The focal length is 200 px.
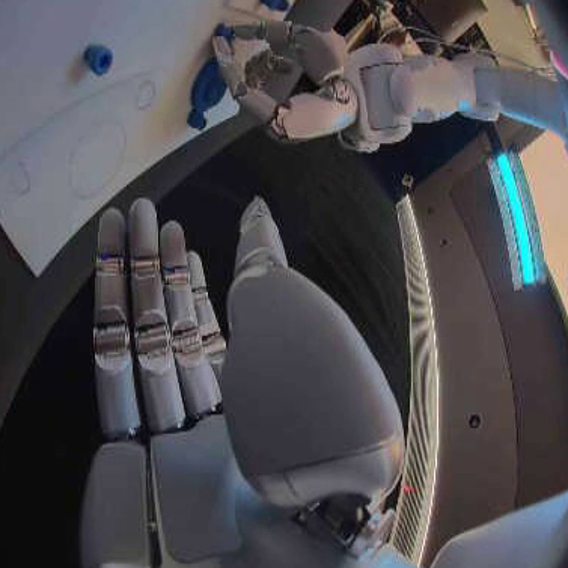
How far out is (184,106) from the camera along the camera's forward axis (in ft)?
0.61

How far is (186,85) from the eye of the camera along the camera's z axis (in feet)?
0.53

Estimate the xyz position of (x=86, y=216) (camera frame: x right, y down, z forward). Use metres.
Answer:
(-0.192, -0.057, 0.135)

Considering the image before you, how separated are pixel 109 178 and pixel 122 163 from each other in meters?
0.02

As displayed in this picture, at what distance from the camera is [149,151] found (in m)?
0.18

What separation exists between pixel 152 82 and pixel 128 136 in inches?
1.88

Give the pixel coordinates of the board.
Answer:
(64,36)

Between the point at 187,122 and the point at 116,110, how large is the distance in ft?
0.41

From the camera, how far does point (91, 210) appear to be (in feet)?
0.45

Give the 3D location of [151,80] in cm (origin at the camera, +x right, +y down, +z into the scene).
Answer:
(-10.8, -14.5, 11.8)

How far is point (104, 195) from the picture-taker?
0.15 meters

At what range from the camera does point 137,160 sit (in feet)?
0.56

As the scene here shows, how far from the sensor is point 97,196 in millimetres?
138

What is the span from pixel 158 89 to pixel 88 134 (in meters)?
0.08

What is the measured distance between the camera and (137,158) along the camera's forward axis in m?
0.17
